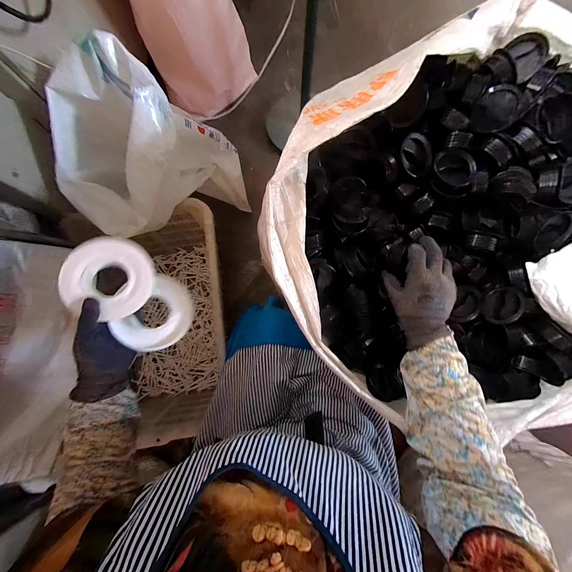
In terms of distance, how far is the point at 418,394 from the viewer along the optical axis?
0.35 metres

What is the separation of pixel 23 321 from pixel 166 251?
426 millimetres

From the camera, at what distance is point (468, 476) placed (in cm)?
28.3

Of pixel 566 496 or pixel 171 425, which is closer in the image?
pixel 566 496

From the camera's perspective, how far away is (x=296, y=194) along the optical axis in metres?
0.37

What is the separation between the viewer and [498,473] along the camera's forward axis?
275mm

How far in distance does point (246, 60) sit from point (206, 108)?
24.0 centimetres

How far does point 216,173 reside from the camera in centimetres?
77.5

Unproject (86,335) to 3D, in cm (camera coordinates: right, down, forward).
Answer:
(-30.6, 7.6, 36.8)

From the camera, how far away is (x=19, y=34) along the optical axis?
0.47 m

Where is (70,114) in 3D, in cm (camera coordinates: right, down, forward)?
(-47.9, -38.3, 53.5)

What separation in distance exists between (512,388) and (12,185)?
1.08 metres

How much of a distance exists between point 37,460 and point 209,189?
0.81 meters

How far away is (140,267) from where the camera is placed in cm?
39.9

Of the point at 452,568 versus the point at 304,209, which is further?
the point at 304,209

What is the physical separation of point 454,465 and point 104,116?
0.92 meters

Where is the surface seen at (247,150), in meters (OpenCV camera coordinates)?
(-0.154, -0.547, 0.968)

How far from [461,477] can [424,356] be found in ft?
0.46

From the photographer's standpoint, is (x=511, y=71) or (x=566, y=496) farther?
(x=566, y=496)

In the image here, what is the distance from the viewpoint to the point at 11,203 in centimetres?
59.2

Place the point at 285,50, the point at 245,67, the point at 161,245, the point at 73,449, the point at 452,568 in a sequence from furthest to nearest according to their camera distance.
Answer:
the point at 285,50 > the point at 245,67 > the point at 161,245 > the point at 73,449 > the point at 452,568

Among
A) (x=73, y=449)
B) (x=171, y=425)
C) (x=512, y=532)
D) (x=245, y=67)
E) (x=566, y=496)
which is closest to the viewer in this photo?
(x=512, y=532)

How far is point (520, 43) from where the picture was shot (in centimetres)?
39.9
